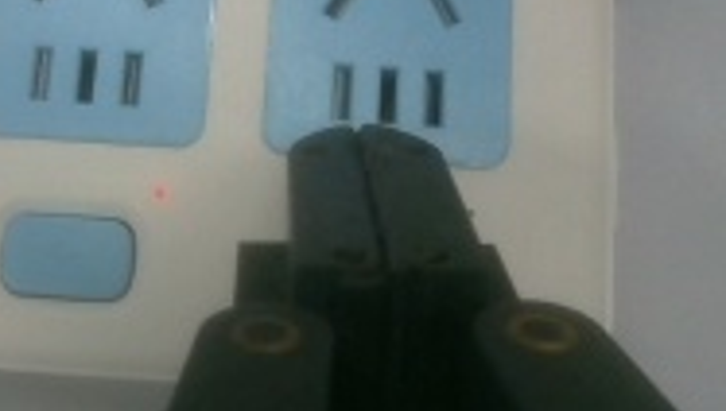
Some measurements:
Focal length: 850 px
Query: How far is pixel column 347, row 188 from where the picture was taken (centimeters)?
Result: Approximately 8.8 cm
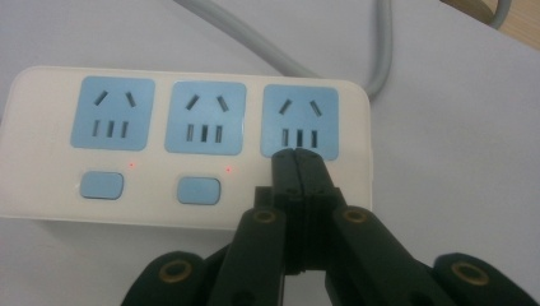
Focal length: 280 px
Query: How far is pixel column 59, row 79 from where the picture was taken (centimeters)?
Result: Approximately 12.9 cm
